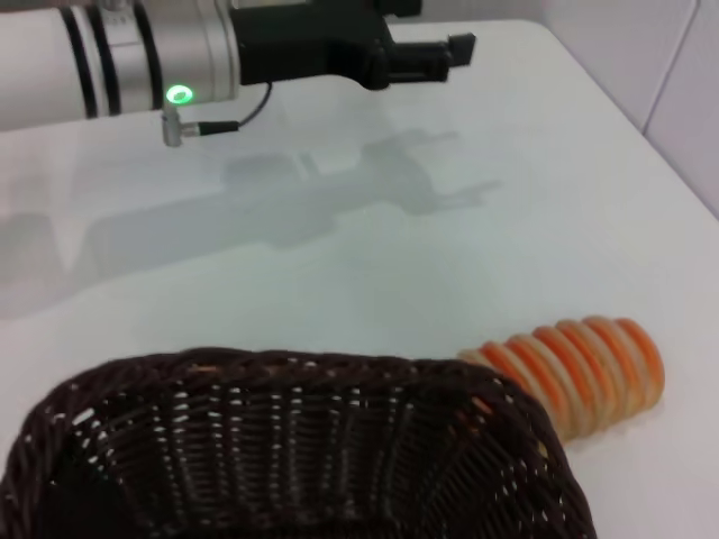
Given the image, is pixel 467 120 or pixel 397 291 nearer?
pixel 397 291

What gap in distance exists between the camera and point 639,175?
1.842 ft

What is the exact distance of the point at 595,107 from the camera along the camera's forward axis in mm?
627

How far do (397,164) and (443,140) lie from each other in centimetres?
5.3

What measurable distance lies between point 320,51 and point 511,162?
9.35 inches

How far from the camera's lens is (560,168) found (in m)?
0.559

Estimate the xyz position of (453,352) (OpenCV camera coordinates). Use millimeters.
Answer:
(54, 51, 424)

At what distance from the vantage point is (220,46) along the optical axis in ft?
1.154

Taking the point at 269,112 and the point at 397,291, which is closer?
the point at 397,291

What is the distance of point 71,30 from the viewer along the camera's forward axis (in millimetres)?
331

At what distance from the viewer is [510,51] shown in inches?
27.02

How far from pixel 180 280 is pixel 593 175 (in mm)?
336

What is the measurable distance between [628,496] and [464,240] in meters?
0.202

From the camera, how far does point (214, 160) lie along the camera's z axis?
53.4 centimetres

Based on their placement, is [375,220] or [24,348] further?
[375,220]

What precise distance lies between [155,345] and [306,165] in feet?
0.646

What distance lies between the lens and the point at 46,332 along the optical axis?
41.2 cm

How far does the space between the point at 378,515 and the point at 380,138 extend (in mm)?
324

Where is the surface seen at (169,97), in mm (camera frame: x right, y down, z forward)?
(-104, -92, 360)

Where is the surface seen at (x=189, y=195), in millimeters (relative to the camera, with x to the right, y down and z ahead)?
(-131, -56, 504)

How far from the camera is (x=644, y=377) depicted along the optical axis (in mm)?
382
